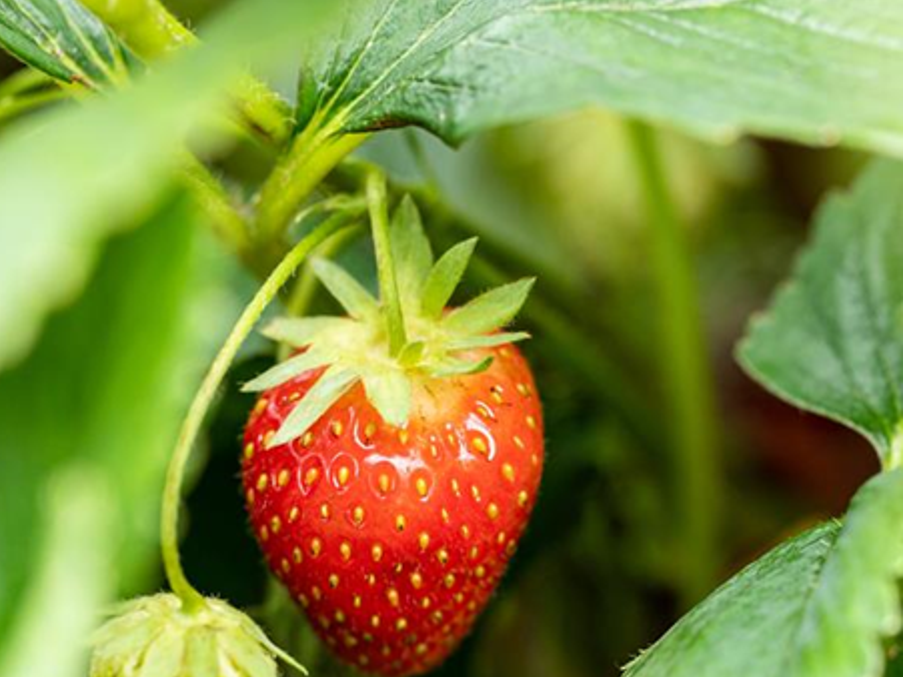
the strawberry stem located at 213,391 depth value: 0.241 m.
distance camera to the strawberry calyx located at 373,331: 0.256 m.
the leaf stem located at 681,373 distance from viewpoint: 0.351 m.
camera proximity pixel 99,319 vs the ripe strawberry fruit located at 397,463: Pixel 99,319.
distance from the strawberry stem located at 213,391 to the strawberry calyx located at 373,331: 0.022 m.
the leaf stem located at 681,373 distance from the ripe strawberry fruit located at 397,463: 0.108 m.
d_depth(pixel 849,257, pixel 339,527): 0.049 m.
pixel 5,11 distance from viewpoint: 0.251 m.
